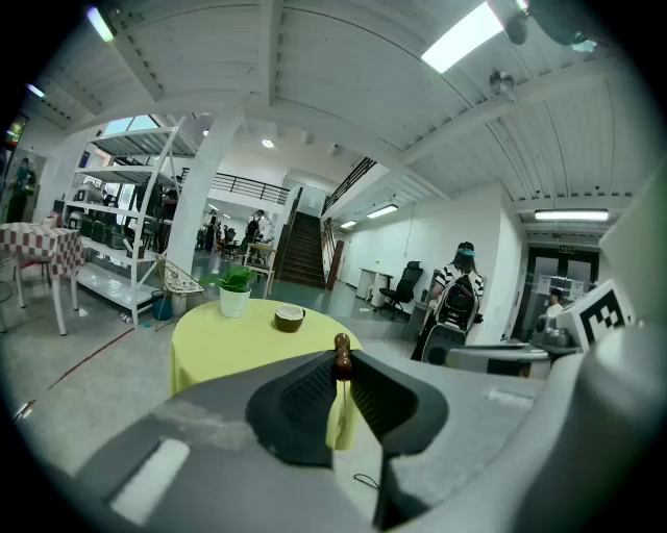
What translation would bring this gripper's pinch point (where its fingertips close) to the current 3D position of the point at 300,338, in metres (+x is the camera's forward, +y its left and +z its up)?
(0.363, 0.122, -0.170)

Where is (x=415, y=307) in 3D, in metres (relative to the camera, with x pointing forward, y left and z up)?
(2.332, -1.269, -0.617)

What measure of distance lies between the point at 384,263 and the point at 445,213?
1749 mm

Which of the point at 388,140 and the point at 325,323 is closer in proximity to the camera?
the point at 325,323

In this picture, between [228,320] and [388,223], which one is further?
[388,223]

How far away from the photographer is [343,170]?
6.643 metres

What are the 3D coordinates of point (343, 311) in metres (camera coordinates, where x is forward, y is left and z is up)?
(2.334, -0.110, -0.648)

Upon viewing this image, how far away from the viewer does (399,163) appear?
6.149ft

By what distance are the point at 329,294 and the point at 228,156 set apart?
7524 millimetres

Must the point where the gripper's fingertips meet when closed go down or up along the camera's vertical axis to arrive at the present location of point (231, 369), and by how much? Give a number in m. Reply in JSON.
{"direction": "down", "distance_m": 0.158}

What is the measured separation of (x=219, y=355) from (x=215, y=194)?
7.915 meters

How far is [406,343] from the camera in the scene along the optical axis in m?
2.215

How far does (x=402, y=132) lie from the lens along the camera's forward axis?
1526 mm

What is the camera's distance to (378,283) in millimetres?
3027

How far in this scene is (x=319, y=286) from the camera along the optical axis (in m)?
3.740

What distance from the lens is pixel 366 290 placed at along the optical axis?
3582 mm

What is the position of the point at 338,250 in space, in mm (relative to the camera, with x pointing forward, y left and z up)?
(3620, -48, 440)

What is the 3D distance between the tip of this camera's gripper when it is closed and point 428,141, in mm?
2334

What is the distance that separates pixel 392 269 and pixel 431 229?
1194 mm

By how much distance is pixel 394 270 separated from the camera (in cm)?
331.1

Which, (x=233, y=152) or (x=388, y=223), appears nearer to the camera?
(x=388, y=223)

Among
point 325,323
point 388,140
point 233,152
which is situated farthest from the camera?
point 233,152

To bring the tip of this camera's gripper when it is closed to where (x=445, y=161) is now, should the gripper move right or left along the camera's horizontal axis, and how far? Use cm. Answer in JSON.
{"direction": "right", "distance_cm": 155.8}

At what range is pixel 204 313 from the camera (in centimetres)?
42.3

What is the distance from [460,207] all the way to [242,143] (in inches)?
330.13

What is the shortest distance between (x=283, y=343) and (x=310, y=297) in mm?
2308

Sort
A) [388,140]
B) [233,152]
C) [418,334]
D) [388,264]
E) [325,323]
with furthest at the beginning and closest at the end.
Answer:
[233,152]
[388,264]
[418,334]
[388,140]
[325,323]
